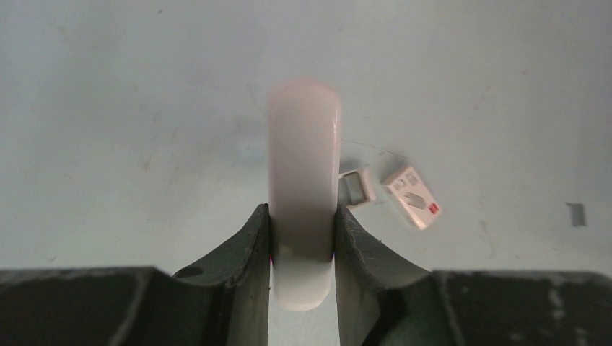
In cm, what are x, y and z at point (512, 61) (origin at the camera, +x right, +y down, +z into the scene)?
(23.6, -13.0, 35.4)

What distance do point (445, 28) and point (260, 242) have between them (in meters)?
0.338

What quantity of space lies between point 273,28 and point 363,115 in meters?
0.116

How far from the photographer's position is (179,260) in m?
0.245

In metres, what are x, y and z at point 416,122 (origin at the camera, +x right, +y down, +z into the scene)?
(0.110, -0.052, 0.314)

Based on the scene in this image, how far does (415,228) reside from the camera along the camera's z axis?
302mm

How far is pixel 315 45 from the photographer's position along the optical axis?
0.959ft

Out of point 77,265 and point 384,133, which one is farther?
point 384,133

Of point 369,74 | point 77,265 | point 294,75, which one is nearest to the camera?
point 77,265

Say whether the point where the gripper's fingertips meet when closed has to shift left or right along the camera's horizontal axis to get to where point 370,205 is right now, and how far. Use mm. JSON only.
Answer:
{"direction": "right", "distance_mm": 61}

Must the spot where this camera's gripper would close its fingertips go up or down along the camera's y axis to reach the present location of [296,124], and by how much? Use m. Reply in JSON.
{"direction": "up", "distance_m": 0.035}

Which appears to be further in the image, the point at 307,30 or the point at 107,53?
the point at 307,30

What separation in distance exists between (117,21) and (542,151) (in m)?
0.448

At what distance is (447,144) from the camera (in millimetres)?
321

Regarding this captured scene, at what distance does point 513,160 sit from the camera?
1.122 feet

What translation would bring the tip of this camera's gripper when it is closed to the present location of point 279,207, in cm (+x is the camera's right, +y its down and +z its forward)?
(-0.9, -0.5, -2.9)

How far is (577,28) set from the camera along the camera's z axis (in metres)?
0.386

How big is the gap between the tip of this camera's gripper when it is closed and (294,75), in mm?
173

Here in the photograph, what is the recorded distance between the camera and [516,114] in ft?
1.144

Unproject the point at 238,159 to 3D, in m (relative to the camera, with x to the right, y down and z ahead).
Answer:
(-0.059, -0.012, 0.265)

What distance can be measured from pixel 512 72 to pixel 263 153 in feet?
0.991

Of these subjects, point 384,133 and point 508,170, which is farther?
point 508,170

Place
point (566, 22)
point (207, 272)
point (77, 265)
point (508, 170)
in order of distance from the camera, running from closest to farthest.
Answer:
point (207, 272), point (77, 265), point (508, 170), point (566, 22)

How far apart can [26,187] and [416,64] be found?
353mm

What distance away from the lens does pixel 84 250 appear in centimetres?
22.9

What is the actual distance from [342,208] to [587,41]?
463 millimetres

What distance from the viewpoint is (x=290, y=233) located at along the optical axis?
125mm
